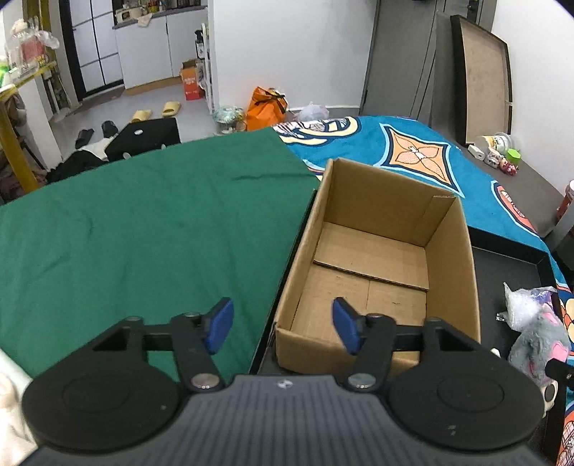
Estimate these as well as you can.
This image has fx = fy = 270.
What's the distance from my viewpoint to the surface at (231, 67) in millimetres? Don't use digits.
one thousand one hundred sixty-one millimetres

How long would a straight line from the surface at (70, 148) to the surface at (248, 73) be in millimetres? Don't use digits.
one thousand four hundred thirty-four millimetres

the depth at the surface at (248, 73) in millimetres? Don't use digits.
one thousand two hundred nine millimetres

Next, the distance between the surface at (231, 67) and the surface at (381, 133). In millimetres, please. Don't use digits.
one thousand thirty-one millimetres

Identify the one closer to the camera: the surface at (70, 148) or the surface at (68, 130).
the surface at (70, 148)

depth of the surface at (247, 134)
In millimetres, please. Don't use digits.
five hundred ten millimetres

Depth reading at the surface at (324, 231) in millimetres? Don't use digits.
three hundred twenty-five millimetres

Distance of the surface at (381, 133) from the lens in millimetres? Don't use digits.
five hundred twenty-seven millimetres

